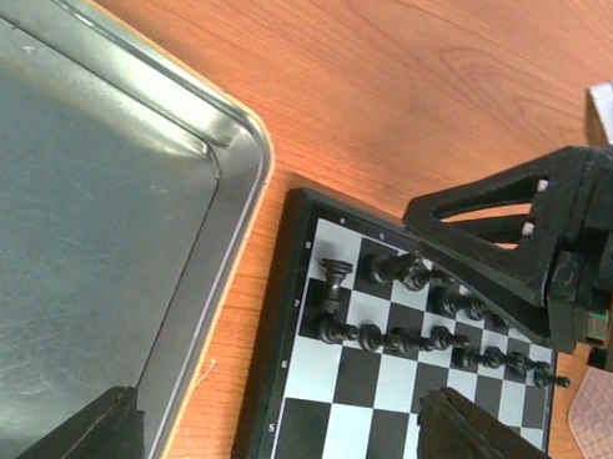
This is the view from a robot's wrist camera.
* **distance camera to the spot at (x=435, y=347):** 12.4 inches
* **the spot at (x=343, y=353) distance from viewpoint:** 10.7 inches
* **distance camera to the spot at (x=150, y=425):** 7.3 inches
